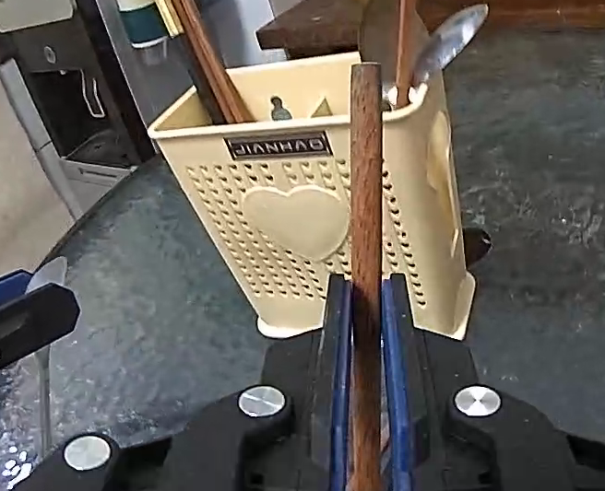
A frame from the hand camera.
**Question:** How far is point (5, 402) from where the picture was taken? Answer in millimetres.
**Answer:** About 386 millimetres from the camera.

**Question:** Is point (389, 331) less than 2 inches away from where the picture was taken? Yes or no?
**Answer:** No.

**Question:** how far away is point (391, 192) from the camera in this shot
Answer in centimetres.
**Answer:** 24.8 centimetres, roughly.

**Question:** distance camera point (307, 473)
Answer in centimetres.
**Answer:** Point (307, 473) sits about 7.5 centimetres away.

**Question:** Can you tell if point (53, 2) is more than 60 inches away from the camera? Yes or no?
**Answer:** No.

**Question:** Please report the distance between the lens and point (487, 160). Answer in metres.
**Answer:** About 0.443 metres.

